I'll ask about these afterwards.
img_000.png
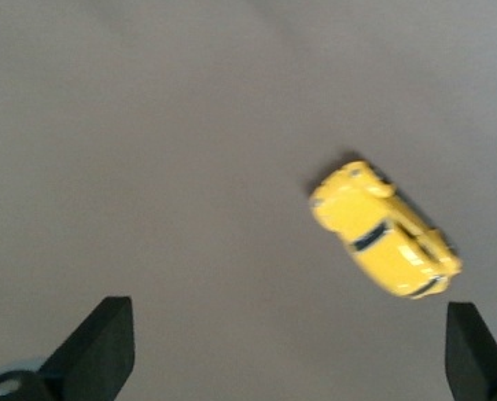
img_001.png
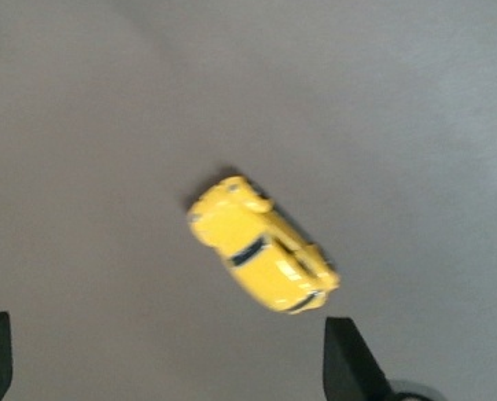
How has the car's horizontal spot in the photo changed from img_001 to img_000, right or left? Right.
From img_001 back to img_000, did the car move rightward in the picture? Yes.
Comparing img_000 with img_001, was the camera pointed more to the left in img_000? Yes.
